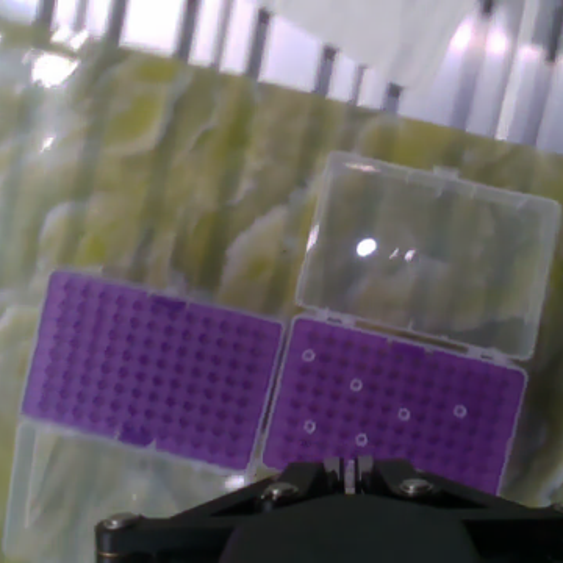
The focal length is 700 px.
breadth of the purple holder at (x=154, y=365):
8 centimetres
